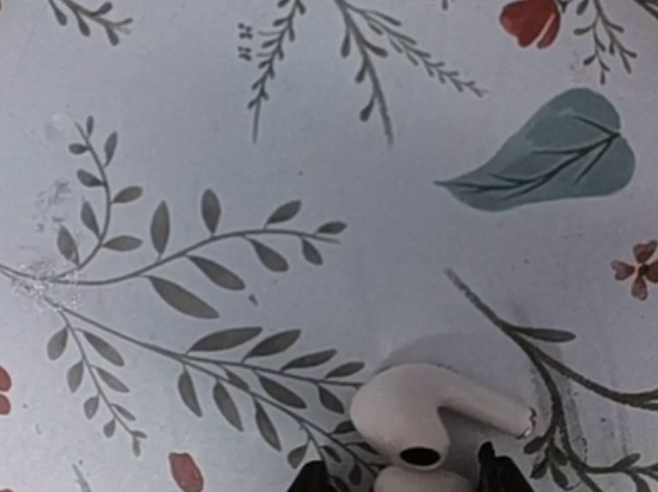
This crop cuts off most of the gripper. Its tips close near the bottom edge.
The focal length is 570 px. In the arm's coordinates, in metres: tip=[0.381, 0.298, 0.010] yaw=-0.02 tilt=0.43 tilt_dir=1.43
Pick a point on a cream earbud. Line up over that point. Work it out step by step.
Cream earbud: at (394, 407)
Going straight down, the gripper lands at: (407, 482)
Offset right in the image ≈ -0.002 m
Offset up in the image ≈ 0.019 m
Image right, in the arm's axes = (cos(yaw), sin(yaw)) = (cos(-0.02), sin(-0.02)) = (1.000, -0.020)
Image up, in the arm's axes = (-sin(yaw), cos(yaw)) = (0.020, 1.000)
Move = offset right × image right + offset up × image up = -0.002 × (1.000, -0.020) + 0.019 × (0.020, 1.000) = (-0.002, 0.019) m
Goal = tip + move = (0.381, 0.298) + (-0.002, 0.019) = (0.379, 0.317) m
Distance to move = √((-0.002)² + 0.019²) = 0.019 m
Lined up before the move (within 0.02 m)? 0.019 < 0.02, so yes
